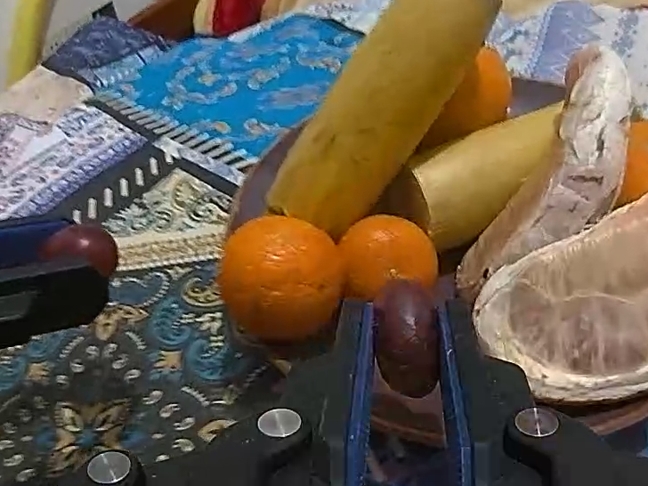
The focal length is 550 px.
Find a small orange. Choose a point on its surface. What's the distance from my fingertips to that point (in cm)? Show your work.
Where the fingertips would meet: pixel (402, 337), depth ≈ 12.9 cm
Small orange: pixel (282, 271), depth ≈ 14.5 cm
Forward = object depth - fingertip depth = 14.5 - 12.9 = 1.6 cm
Right of the fingertips ≈ -3.2 cm
Down from the fingertips ≈ -1.3 cm
Total distance = sqrt(forward^2 + right^2 + down^2) = sqrt(1.6^2 + (-3.2)^2 + (-1.3)^2) = 3.8 cm
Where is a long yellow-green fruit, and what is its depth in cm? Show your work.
Location: (416, 54)
Opposite edges: (342, 70), (429, 128)
Apparent size = sqrt((429 - 342)^2 + (128 - 70)^2) = 105 px
True size ≈ 3.3 cm
Depth = focal length * true size / apparent size = 550 * 3.3 / 105 = 17.3 cm
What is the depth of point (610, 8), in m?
0.400
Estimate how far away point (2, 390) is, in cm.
16.0
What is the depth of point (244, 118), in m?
0.286
